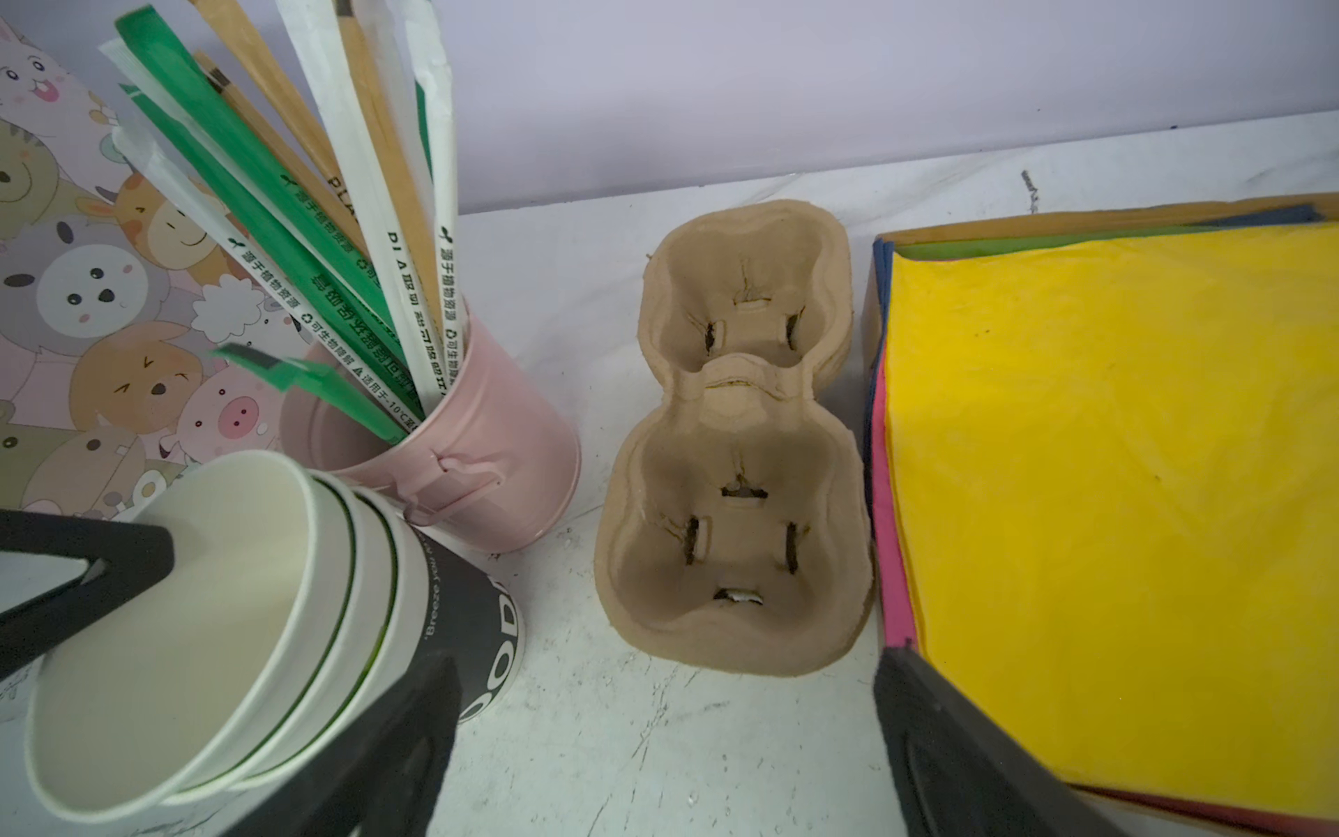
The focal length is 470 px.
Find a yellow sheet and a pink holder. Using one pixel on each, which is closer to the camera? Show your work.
Yellow sheet: pixel (1113, 381), depth ~ 18.6 cm
Pink holder: pixel (481, 472), depth ~ 20.8 cm
Depths: 18.6 < 20.8
Answer: yellow sheet
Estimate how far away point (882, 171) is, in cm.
33.7
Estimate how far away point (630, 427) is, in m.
0.294
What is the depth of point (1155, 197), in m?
0.273
